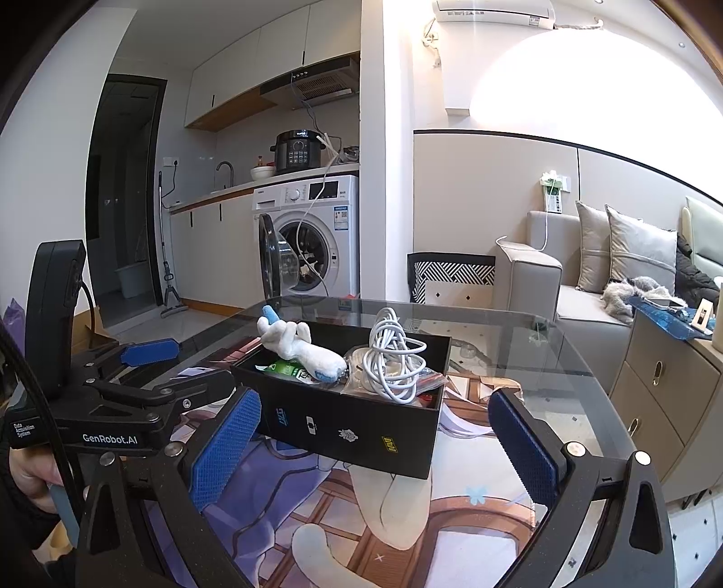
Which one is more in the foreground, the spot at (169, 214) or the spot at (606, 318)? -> the spot at (606, 318)
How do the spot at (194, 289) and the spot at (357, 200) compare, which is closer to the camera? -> The spot at (357, 200), by the look of it.
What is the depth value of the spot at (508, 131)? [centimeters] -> About 127 centimeters.
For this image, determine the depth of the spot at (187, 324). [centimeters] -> 169 centimeters, roughly.
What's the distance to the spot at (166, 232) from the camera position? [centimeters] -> 179 centimeters, roughly.
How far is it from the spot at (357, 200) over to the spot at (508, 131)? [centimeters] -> It comes to 107 centimeters.
